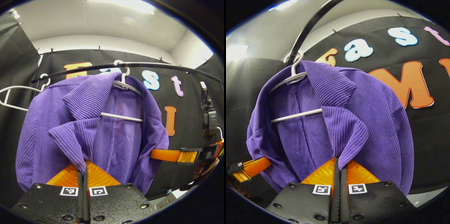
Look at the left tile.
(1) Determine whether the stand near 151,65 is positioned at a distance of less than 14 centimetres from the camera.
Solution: no
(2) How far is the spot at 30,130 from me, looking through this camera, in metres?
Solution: 0.096
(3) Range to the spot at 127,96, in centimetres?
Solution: 26.5
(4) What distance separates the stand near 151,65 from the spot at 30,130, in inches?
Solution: 13.1
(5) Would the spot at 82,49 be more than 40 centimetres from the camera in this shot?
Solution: yes
